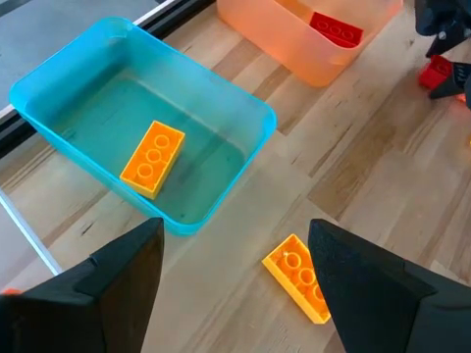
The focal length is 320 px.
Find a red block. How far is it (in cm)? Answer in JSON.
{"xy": [342, 33], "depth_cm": 37.7}
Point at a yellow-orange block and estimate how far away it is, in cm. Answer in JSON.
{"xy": [287, 264], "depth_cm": 25.4}
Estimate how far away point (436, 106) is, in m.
0.372
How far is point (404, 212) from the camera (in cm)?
30.9
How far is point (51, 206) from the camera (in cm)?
27.5
